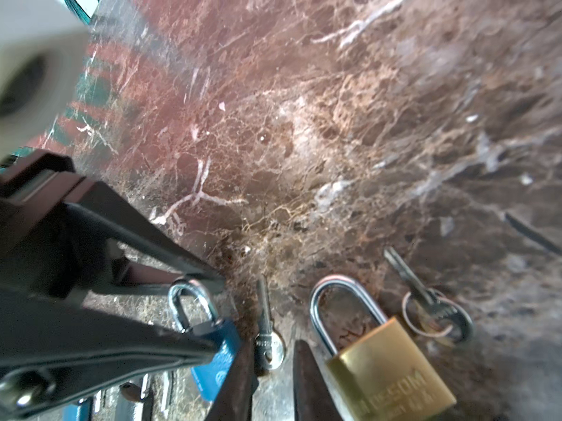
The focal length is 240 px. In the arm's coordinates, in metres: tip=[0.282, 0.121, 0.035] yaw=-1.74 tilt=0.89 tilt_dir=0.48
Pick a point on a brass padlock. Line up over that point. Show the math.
Brass padlock: pixel (385, 368)
Where the gripper would land: (297, 339)
Gap right in the image ≈ 0.040 m
Gap up in the image ≈ -0.001 m
Image right, in the arm's axes = (cos(yaw), sin(yaw)) = (cos(-1.74), sin(-1.74)) = (-0.168, -0.986)
Image up, in the arm's axes = (-sin(yaw), cos(yaw)) = (0.986, -0.168)
Move = gap right × image right + gap up × image up = 0.040 × (-0.168, -0.986) + (-0.001) × (0.986, -0.168) = (-0.008, -0.039) m
Goal = tip + move = (0.282, 0.121) + (-0.008, -0.039) = (0.274, 0.082) m
Distance to move = √((-0.008)² + (-0.039)²) = 0.040 m
Lined up already (within 0.02 m)? 0.040 ≥ 0.02, so no
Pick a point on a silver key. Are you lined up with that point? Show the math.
Silver key: pixel (266, 327)
Where the gripper would land: (297, 339)
Gap right in the image ≈ -0.017 m
Gap up in the image ≈ 0.003 m
Image right, in the arm's axes = (cos(yaw), sin(yaw)) = (cos(-1.74), sin(-1.74)) = (-0.168, -0.986)
Image up, in the arm's axes = (-sin(yaw), cos(yaw)) = (0.986, -0.168)
Move = gap right × image right + gap up × image up = -0.017 × (-0.168, -0.986) + 0.003 × (0.986, -0.168) = (0.006, 0.016) m
Goal = tip + move = (0.282, 0.121) + (0.006, 0.016) = (0.288, 0.137) m
Distance to move = √(0.006² + 0.016²) = 0.017 m
Lined up (within 0.02 m)? 0.017 < 0.02, so yes
